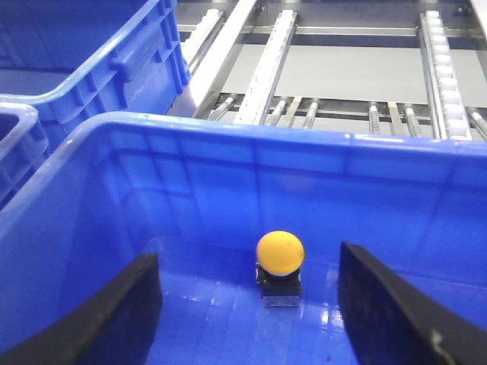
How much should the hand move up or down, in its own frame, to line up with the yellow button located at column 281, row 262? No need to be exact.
down by 0.09 m
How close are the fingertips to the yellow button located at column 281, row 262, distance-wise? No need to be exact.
0.18 m
